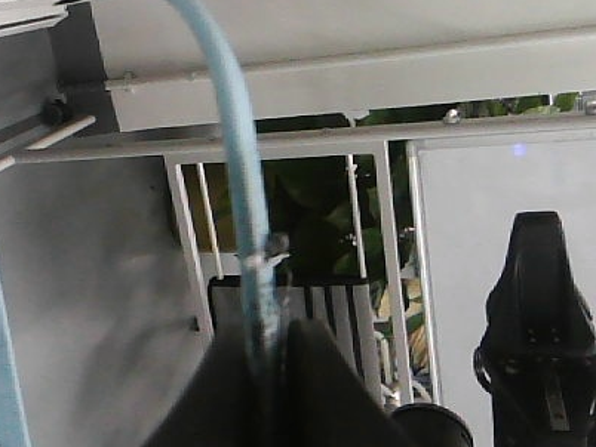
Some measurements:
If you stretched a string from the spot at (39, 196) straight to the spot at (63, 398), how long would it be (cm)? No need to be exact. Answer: I'd say 41 cm.
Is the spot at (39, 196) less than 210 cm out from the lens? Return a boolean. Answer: true
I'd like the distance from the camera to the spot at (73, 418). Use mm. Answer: Roughly 1507 mm.
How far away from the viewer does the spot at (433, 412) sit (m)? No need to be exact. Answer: Roughly 0.49 m.
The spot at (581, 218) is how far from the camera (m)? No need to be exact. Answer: Looks like 1.12 m.
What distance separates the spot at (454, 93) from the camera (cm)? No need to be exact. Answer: 130 cm or so.
